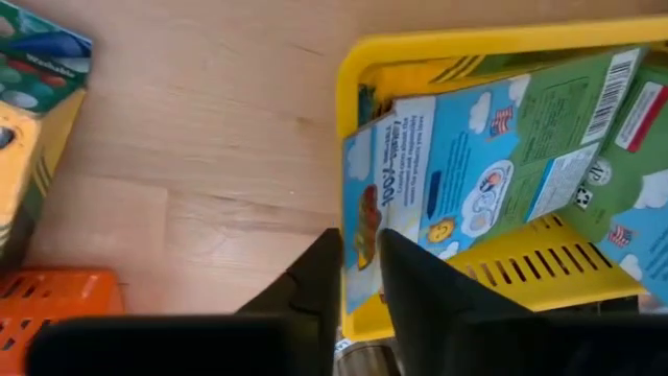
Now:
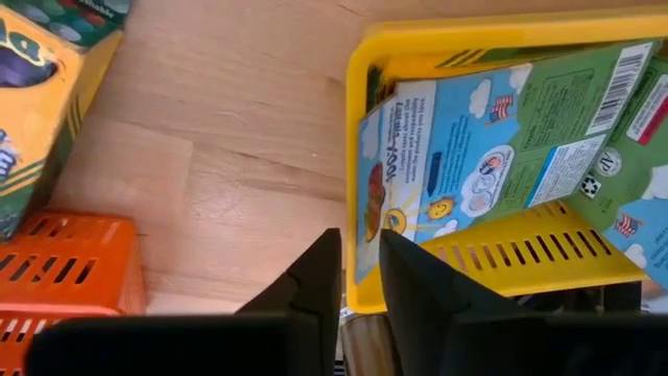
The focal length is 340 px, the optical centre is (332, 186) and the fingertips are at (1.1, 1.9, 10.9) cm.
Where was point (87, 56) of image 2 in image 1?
[44, 120]
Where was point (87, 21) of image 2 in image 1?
[46, 84]
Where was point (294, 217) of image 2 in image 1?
[279, 255]
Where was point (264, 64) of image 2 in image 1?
[231, 109]
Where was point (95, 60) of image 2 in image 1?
[55, 122]
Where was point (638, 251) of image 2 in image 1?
[633, 262]
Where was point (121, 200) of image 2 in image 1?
[100, 251]
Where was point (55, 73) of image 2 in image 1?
[13, 140]
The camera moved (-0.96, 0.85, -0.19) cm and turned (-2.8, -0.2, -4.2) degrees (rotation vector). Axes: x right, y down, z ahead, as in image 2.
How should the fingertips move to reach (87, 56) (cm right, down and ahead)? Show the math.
Same point in image 1: (44, 120)
Lens distortion: small
Corrected for the turn = (44, 120) rotated by (2.8, 0.2, 4.2) degrees = (49, 82)
Parallax in x = 49 - 87 = -38 px
Pixels from centre = 49 - 332 = -283 px
Depth = (focal length * move right - pixels from centre * move ahead) / parallax = (340 * (-0.96) - (-283) * (-0.19)) / (-38) = (-326.4 - 53.77) / (-38) = -380.17 / (-38) = 10.0 cm
Right of the camera = (x - centre x) * depth / focal length = (87 - 332) * 10.0 / 340 = -7.2 cm
Down from the camera = (y - centre y) * depth / focal length = (56 - 186) * 10.0 / 340 = -3.8 cm
Offset = (right, down, depth) - fingertips = (-7.2, -3.8, 10.0) - (1.1, 1.9, 10.9) = (-8.3, -5.7, -0.9) cm
Is that point where the fingertips would close? no
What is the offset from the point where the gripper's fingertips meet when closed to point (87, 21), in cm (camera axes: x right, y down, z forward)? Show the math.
Same point in image 1: (46, 84)
Lens distortion: small
Corrected for the turn = (46, 84) rotated by (2.8, 0.2, 4.2) degrees = (52, 45)
Parallax in x = 52 - 87 = -35 px
Pixels from centre = 52 - 332 = -280 px
Depth = (focal length * move right - pixels from centre * move ahead) / parallax = (340 * (-0.96) - (-280) * (-0.19)) / (-35) = (-326.4 - 53.2) / (-35) = -379.6 / (-35) = 10.8 cm
Right of the camera = (x - centre x) * depth / focal length = (87 - 332) * 10.8 / 340 = -7.8 cm
Down from the camera = (y - centre y) * depth / focal length = (21 - 186) * 10.8 / 340 = -5.2 cm
Offset = (right, down, depth) - fingertips = (-7.8, -5.2, 10.8) - (1.1, 1.9, 10.9) = (-8.9, -7.1, -0.1) cm
Is that point where the fingertips would close? no
